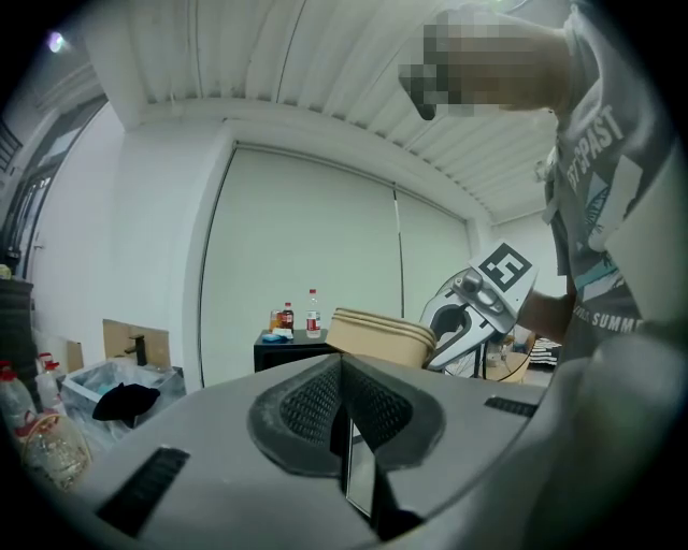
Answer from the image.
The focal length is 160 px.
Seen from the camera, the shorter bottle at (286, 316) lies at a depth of 74 cm.
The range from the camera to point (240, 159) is 113 cm.
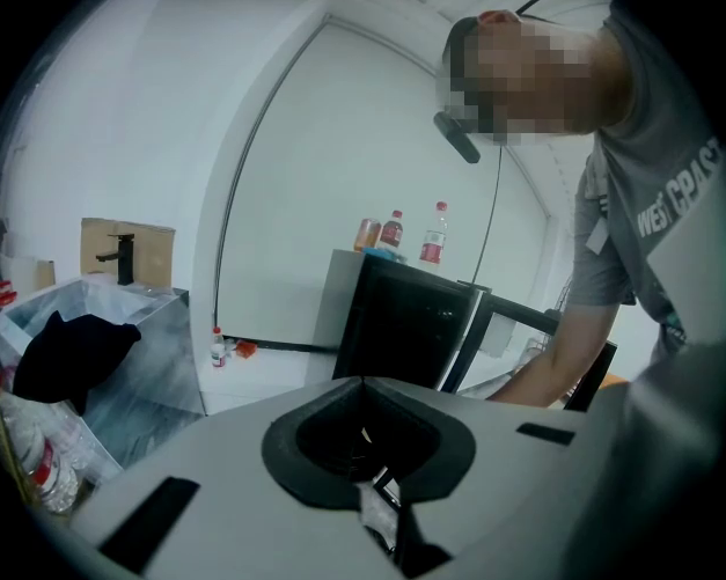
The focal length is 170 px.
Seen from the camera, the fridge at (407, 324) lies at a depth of 51 cm.
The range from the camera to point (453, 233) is 114 cm.
